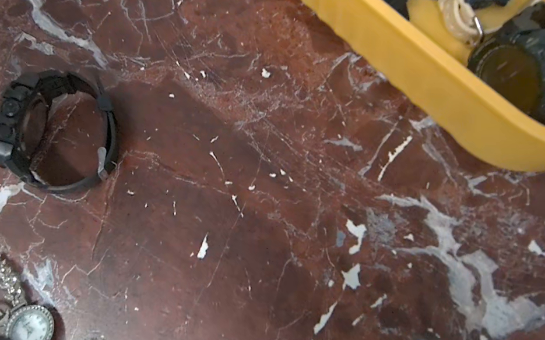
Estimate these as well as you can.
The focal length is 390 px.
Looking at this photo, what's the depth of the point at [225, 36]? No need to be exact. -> 27 centimeters
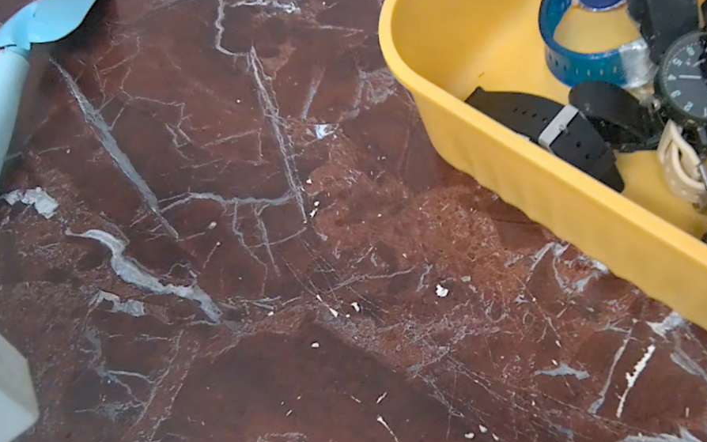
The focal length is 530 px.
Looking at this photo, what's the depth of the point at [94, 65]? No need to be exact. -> 43 centimeters
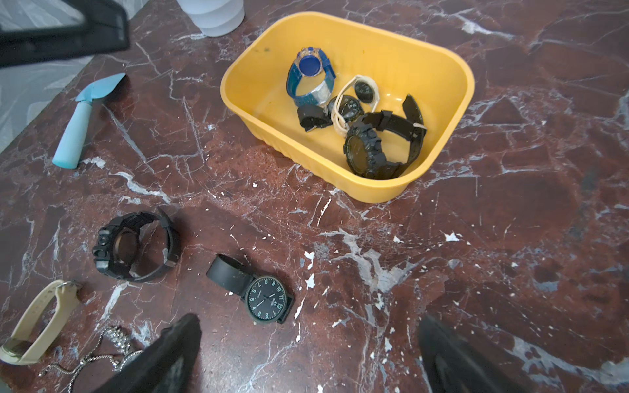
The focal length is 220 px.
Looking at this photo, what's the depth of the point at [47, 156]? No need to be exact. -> 36 centimeters
